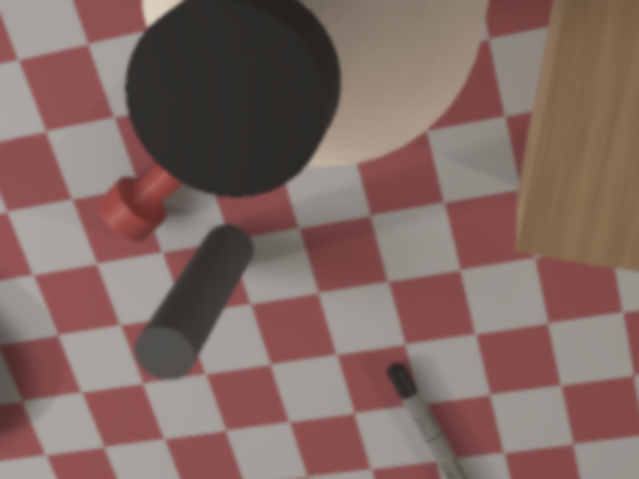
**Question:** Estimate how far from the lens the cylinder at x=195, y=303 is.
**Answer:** Approximately 35 centimeters

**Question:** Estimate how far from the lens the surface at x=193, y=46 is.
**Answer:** Approximately 15 centimeters

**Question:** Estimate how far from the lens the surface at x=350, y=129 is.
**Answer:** Approximately 19 centimeters

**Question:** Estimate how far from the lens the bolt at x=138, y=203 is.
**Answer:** Approximately 39 centimeters

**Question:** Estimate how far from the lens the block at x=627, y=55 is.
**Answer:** Approximately 30 centimeters

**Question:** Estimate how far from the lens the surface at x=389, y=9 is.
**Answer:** Approximately 18 centimeters

